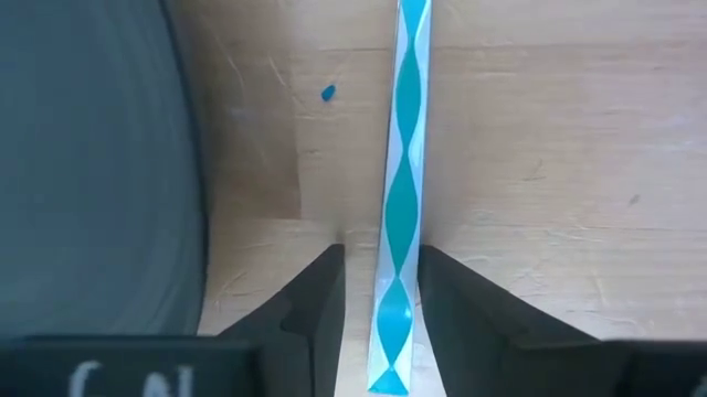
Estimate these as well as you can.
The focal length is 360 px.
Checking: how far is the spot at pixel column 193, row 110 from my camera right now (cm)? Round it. Roughly 10 cm.
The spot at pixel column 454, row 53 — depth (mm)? Looks like 88 mm.
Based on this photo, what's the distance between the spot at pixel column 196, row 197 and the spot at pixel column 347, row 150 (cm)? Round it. The distance is about 5 cm.
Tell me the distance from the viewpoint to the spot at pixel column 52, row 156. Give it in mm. Estimated at 103 mm.
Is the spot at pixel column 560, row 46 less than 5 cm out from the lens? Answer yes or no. no
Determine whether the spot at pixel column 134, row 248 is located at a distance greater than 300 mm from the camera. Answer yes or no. no
